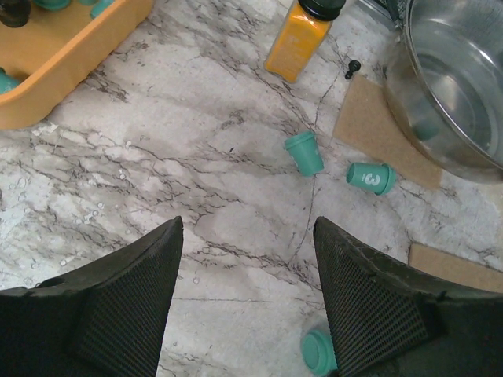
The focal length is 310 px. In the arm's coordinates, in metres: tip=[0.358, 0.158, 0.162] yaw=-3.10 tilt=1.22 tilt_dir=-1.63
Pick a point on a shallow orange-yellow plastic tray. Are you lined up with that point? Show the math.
Shallow orange-yellow plastic tray: pixel (34, 51)
Going straight down, the gripper lands at: (205, 261)
Gap right in the image ≈ -0.174 m
Gap up in the image ≈ 0.187 m
Image right, in the arm's axes = (cos(yaw), sin(yaw)) = (cos(-3.10), sin(-3.10)) = (-0.999, -0.042)
Image up, in the arm's axes = (-sin(yaw), cos(yaw)) = (0.042, -0.999)
Move = gap right · image right + gap up · image up = -0.174 · (-0.999, -0.042) + 0.187 · (0.042, -0.999) = (0.182, -0.180) m
New position = tip + move = (0.358, 0.158) + (0.182, -0.180) = (0.540, -0.022) m
Length of the move = √(0.182² + (-0.180)²) = 0.256 m
Lined up (within 0.02 m)? 0.256 ≥ 0.02, so no
